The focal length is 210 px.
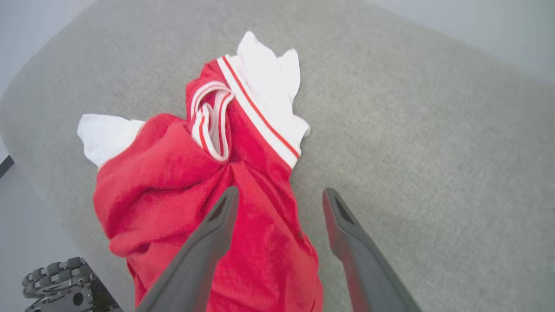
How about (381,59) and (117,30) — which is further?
(117,30)

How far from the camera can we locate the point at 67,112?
0.291 m

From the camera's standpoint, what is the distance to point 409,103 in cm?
22.4

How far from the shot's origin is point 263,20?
0.291m

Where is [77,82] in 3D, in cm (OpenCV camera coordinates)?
(-29.0, -10.5, 30.3)

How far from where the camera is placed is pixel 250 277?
14.8cm

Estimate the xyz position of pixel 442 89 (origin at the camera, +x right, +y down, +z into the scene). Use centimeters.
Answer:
(17.8, -7.0, 22.9)

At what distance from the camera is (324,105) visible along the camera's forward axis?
231 mm

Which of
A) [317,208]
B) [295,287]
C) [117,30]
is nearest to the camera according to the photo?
[295,287]

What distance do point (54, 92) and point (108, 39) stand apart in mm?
113

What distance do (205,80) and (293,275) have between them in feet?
0.631

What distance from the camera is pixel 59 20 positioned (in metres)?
0.376

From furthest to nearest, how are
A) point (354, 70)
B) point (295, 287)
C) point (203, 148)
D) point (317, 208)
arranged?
1. point (354, 70)
2. point (317, 208)
3. point (203, 148)
4. point (295, 287)

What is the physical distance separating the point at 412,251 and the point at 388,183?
0.059 metres

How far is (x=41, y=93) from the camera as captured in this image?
0.316 meters

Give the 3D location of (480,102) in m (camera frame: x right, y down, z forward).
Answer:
(0.215, -0.056, 0.221)

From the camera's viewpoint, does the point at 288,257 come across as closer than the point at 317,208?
Yes

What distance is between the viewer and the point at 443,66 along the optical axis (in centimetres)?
24.3

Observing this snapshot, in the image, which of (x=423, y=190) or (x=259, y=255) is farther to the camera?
(x=423, y=190)

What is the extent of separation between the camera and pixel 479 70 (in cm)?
24.1

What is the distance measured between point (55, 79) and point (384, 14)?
493 mm

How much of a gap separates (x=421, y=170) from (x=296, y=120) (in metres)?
0.125

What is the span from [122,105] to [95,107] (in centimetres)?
4.5
